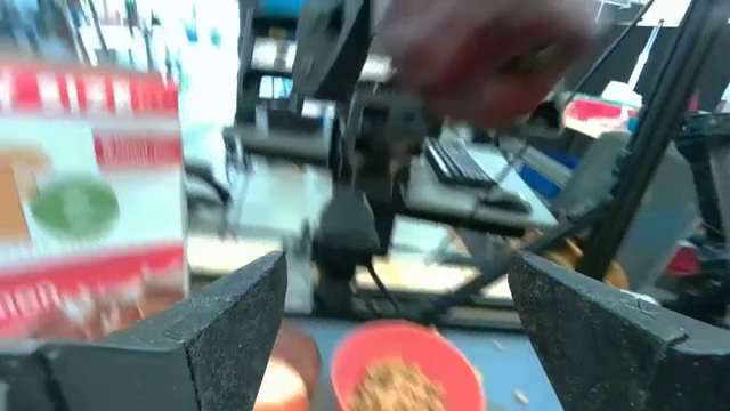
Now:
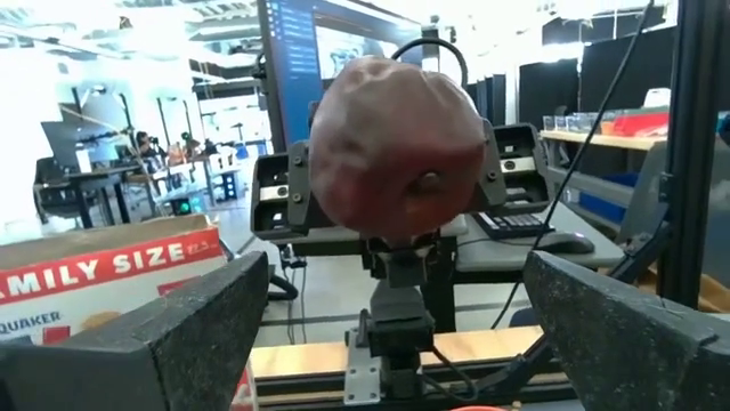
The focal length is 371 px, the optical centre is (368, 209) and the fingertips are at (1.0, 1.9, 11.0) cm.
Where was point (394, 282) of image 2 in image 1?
[359, 189]
